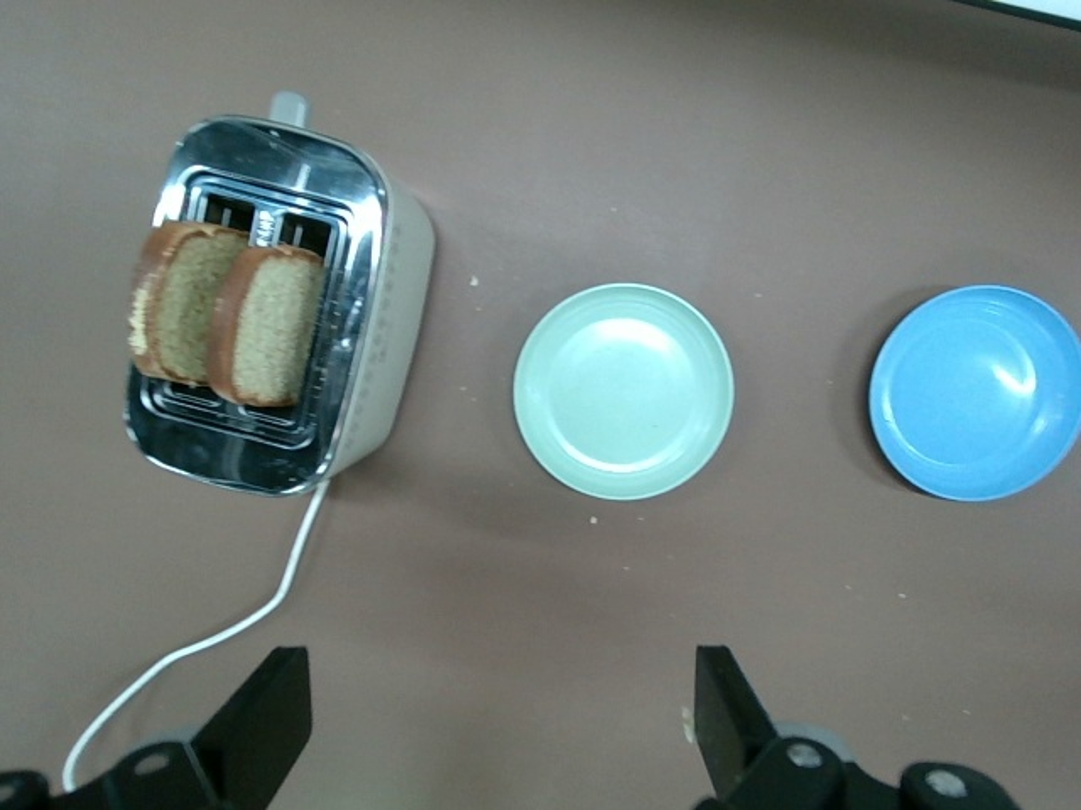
Query: The mint-green plate at pixel [624, 390] width in mm? Number only.
Result: 200
Query: I'm trying to figure out if the silver toaster at pixel [379, 336] or the mint-green plate at pixel [624, 390] is closer to the camera. Which?
Result: silver toaster
Query: How much is the distance from the silver toaster at pixel [379, 336] to the mint-green plate at pixel [624, 390] in mm? Number only.
Result: 240
